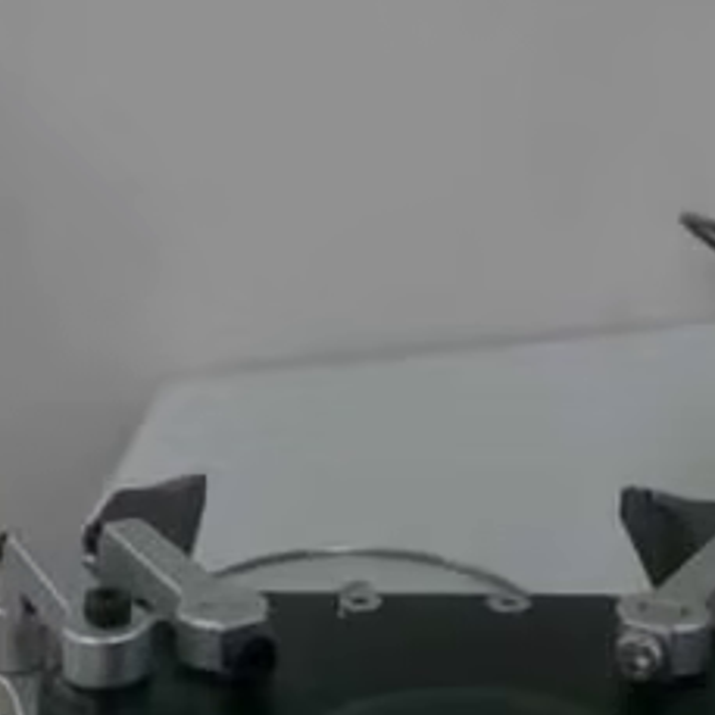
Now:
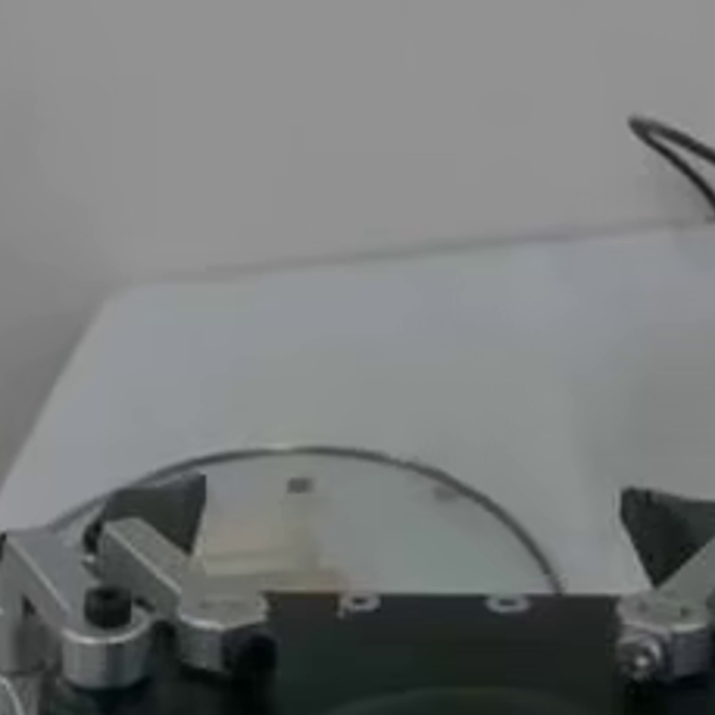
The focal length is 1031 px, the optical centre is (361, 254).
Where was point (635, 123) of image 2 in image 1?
[686, 220]
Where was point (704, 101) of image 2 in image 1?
out of view
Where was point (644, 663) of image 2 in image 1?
on the gripper
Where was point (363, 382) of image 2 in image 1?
[417, 480]
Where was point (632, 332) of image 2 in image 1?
[688, 430]
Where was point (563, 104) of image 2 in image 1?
[614, 199]
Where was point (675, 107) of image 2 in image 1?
out of view
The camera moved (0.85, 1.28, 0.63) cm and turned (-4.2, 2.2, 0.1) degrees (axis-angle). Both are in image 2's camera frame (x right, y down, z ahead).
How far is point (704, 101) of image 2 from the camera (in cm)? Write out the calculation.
In image 1: out of view, so can't triangulate
Depth by eye ≈ 70.1 cm
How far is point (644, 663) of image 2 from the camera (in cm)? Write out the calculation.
In image 1: it moves with the camera, so can't triangulate
Depth by eye ≈ 14.6 cm
